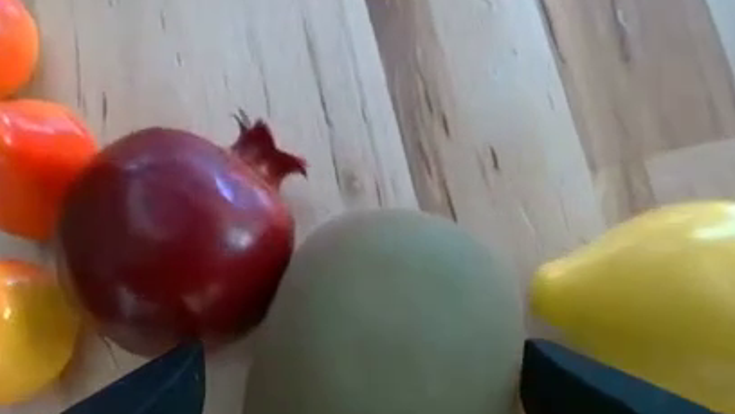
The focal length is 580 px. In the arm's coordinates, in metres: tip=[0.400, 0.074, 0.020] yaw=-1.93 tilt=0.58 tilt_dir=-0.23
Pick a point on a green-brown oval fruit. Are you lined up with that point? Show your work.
Green-brown oval fruit: pixel (381, 386)
Spot straight below the gripper: (374, 361)
Offset right in the image ≈ 0.001 m
Offset up in the image ≈ -0.005 m
Image right, in the arm's axes = (cos(yaw), sin(yaw)) = (cos(-1.93), sin(-1.93)) = (-0.352, -0.936)
Image up, in the arm's axes = (-sin(yaw), cos(yaw)) = (0.936, -0.352)
Move = offset right × image right + offset up × image up = 0.001 × (-0.352, -0.936) + (-0.005) × (0.936, -0.352) = (-0.005, 0.001) m
Goal = tip + move = (0.400, 0.074) + (-0.005, 0.001) = (0.395, 0.075) m
Distance to move = √((-0.005)² + 0.001²) = 0.005 m
Lined up (within 0.02 m)? 0.005 < 0.02, so yes
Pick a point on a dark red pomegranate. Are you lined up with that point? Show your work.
Dark red pomegranate: pixel (173, 233)
Spot straight below the gripper: (374, 361)
Offset right in the image ≈ -0.036 m
Offset up in the image ≈ 0.023 m
Image right, in the arm's axes = (cos(yaw), sin(yaw)) = (cos(-1.93), sin(-1.93)) = (-0.352, -0.936)
Image up, in the arm's axes = (-sin(yaw), cos(yaw)) = (0.936, -0.352)
Move = offset right × image right + offset up × image up = -0.036 × (-0.352, -0.936) + 0.023 × (0.936, -0.352) = (0.034, 0.026) m
Goal = tip + move = (0.400, 0.074) + (0.034, 0.026) = (0.434, 0.100) m
Distance to move = √(0.034² + 0.026²) = 0.043 m
Lined up (within 0.02 m)? 0.043 ≥ 0.02, so no
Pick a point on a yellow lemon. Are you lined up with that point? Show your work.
Yellow lemon: pixel (705, 305)
Spot straight below the gripper: (374, 361)
Offset right in the image ≈ 0.063 m
Offset up in the image ≈ 0.010 m
Image right, in the arm's axes = (cos(yaw), sin(yaw)) = (cos(-1.93), sin(-1.93)) = (-0.352, -0.936)
Image up, in the arm's axes = (-sin(yaw), cos(yaw)) = (0.936, -0.352)
Move = offset right × image right + offset up × image up = 0.063 × (-0.352, -0.936) + 0.010 × (0.936, -0.352) = (-0.013, -0.062) m
Goal = tip + move = (0.400, 0.074) + (-0.013, -0.062) = (0.387, 0.012) m
Distance to move = √((-0.013)² + (-0.062)²) = 0.063 m
Lined up (within 0.02 m)? 0.063 ≥ 0.02, so no
